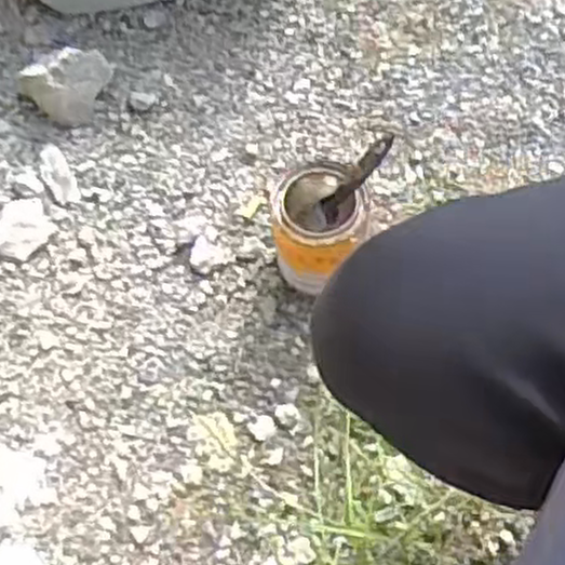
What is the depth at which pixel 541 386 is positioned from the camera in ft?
1.29

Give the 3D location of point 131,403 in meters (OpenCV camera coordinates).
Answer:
(-0.125, 0.102, 0.719)

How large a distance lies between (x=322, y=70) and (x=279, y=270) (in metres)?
0.22

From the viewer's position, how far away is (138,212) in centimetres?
79.2

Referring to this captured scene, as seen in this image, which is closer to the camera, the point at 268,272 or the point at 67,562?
the point at 67,562

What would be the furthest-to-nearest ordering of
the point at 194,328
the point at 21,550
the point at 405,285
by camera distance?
the point at 194,328
the point at 21,550
the point at 405,285

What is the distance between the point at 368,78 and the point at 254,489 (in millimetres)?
412

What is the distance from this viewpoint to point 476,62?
830 mm

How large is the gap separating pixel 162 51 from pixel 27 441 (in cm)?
39.9

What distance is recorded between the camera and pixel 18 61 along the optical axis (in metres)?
0.85

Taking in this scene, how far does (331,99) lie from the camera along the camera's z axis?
828 mm

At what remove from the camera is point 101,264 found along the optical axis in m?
0.77

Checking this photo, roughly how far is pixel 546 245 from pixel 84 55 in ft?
1.72

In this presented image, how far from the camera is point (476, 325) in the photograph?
40.8cm

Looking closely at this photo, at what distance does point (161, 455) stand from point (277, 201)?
230 millimetres

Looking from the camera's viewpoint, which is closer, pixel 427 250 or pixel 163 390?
pixel 427 250

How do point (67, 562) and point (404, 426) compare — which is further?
point (67, 562)

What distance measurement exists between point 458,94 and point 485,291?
454 millimetres

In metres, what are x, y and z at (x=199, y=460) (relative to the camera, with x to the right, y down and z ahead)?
(-0.067, 0.147, 0.703)

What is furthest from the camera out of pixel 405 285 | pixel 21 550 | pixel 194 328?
pixel 194 328

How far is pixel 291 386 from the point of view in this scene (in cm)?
72.8

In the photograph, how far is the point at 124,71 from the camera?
84.4 centimetres

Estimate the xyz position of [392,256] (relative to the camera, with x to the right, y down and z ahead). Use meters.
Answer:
(0.059, -0.014, 0.444)
